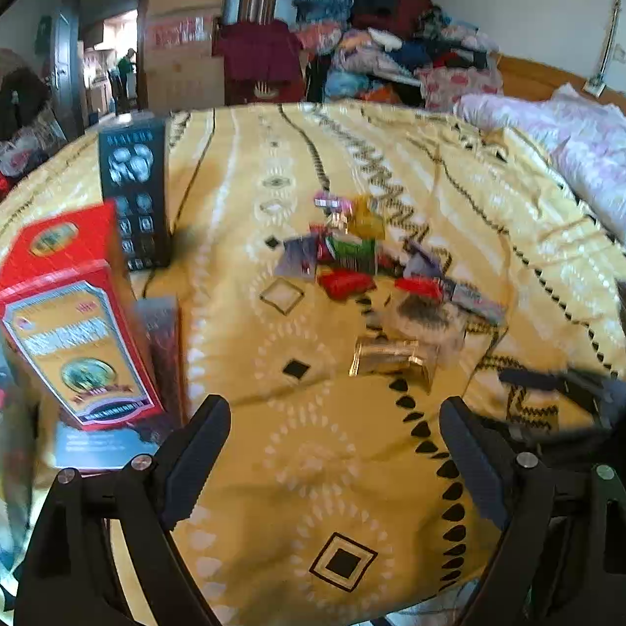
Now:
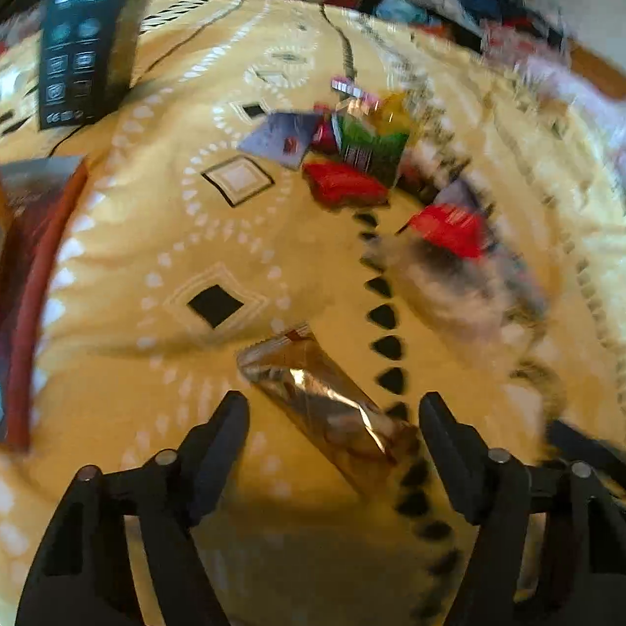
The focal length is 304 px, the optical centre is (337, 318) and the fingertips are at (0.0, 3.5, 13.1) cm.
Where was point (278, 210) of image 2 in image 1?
[312, 310]
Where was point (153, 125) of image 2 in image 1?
[213, 268]
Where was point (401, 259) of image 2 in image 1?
[391, 318]
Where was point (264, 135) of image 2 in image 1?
[286, 261]
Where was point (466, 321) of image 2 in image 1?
[437, 342]
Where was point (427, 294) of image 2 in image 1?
[408, 334]
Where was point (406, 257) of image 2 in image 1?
[392, 317]
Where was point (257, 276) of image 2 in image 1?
[312, 350]
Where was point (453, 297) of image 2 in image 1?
[426, 330]
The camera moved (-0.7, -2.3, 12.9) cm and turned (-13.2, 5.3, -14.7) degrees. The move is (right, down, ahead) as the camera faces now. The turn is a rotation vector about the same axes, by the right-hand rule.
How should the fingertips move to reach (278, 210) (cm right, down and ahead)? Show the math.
Match in image 1: (312, 310)
Lens distortion: too large to triangulate
Depth by eye ≈ 17.2 cm
Right of the camera ≈ -3.6 cm
Down from the camera ≈ -6.5 cm
Offset = (right, down, depth) − fingertips = (-3.6, -6.5, 17.2) − (0.0, 3.5, 13.1) = (-3.6, -10.0, 4.1) cm
Between the fingers? no
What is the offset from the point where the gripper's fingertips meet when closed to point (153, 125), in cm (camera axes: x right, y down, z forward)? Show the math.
Match in image 1: (213, 268)
Lens distortion: too large to triangulate
Depth by eye ≈ 16.2 cm
Right of the camera ≈ -13.8 cm
Down from the camera ≈ -14.5 cm
Offset = (right, down, depth) − fingertips = (-13.8, -14.5, 16.2) − (0.0, 3.5, 13.1) = (-13.8, -18.0, 3.1) cm
Between the fingers? no
